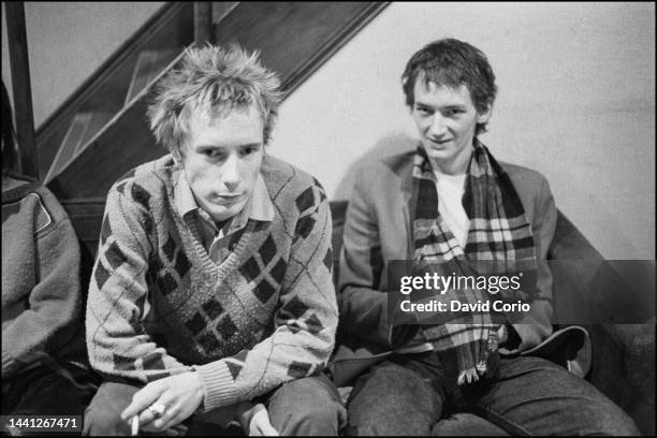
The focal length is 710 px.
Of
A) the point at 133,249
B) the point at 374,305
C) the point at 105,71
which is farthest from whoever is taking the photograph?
the point at 105,71

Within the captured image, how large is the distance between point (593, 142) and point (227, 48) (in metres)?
0.79

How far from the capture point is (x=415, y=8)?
161 cm

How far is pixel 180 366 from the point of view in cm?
130

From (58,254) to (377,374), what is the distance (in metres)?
0.70

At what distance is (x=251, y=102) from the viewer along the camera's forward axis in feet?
4.15

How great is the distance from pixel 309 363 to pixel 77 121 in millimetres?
871

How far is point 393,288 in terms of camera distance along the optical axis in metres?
1.48

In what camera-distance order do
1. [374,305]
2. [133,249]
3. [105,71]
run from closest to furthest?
[133,249]
[374,305]
[105,71]

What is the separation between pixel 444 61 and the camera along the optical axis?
4.76 feet

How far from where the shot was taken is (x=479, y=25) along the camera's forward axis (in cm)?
150

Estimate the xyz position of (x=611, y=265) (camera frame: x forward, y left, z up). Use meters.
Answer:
(1.47, -0.59, -0.10)

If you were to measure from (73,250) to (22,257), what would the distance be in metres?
0.10

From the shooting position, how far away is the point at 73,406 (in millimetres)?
1287

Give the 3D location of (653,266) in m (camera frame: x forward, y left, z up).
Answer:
(1.39, -0.64, -0.09)

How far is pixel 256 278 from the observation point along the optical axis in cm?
137

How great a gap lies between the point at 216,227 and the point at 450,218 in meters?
0.52

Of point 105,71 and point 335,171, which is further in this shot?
point 105,71

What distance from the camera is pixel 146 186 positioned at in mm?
1329

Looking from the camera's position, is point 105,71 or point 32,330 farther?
point 105,71

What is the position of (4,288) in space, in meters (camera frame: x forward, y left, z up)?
(1.35, 0.62, -0.13)

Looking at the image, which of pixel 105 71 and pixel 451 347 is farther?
pixel 105 71

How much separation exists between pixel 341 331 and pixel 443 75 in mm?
605
